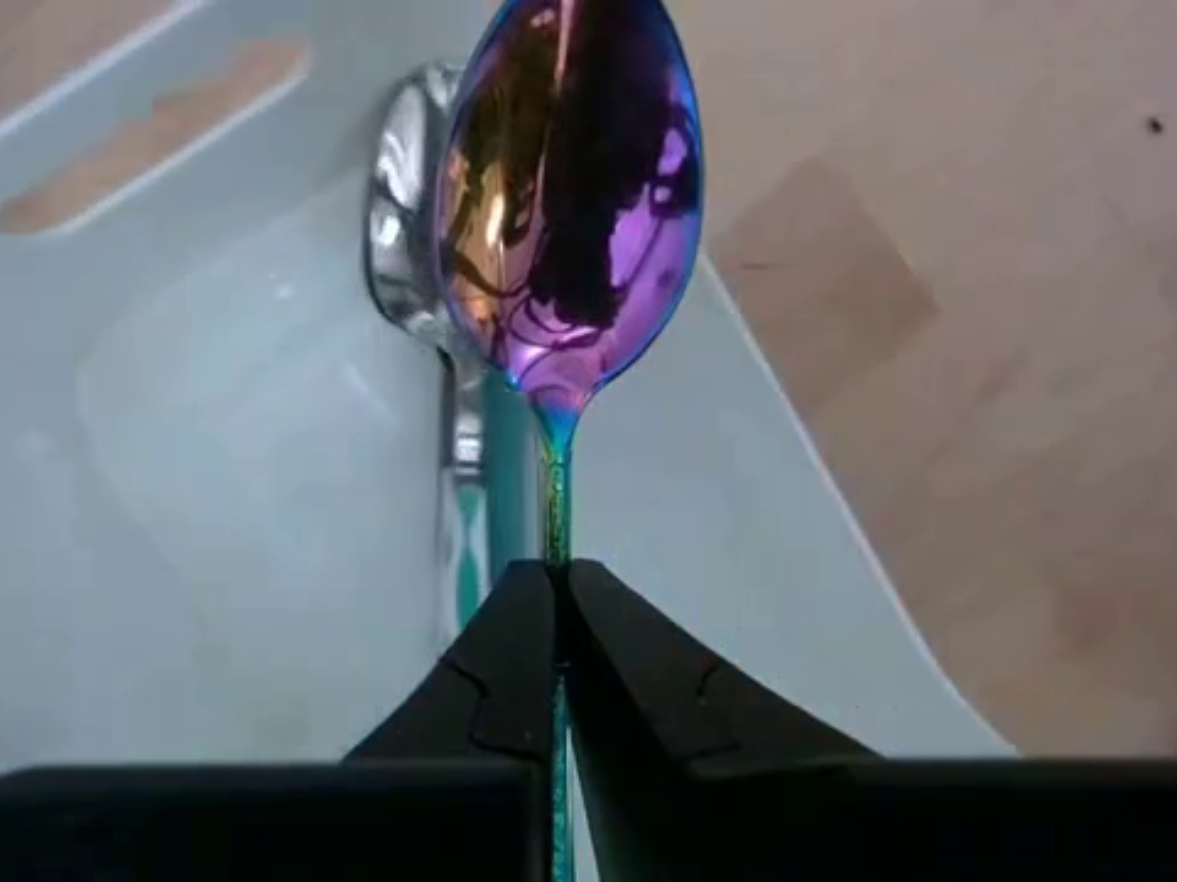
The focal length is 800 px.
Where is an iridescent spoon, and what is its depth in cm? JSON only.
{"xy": [572, 160], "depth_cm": 9.0}
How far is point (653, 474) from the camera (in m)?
0.184
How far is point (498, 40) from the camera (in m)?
0.094
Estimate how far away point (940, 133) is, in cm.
17.7
